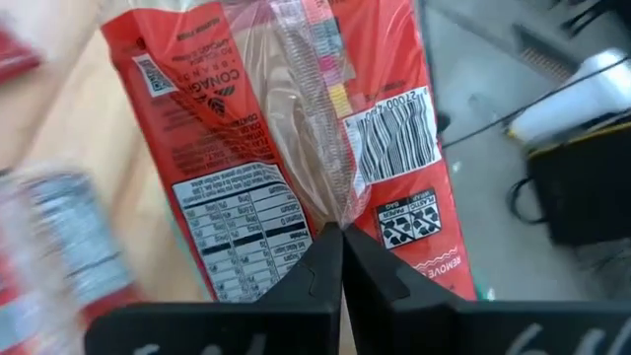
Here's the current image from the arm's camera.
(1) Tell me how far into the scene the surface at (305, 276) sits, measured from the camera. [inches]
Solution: 2.7
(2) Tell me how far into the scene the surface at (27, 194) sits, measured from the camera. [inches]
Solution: 9.8
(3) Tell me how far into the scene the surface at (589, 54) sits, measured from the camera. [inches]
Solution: 147.7
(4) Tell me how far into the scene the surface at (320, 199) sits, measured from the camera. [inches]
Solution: 4.4
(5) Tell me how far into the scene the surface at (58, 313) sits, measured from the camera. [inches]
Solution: 9.1
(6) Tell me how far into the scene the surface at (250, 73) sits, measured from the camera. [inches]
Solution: 4.3
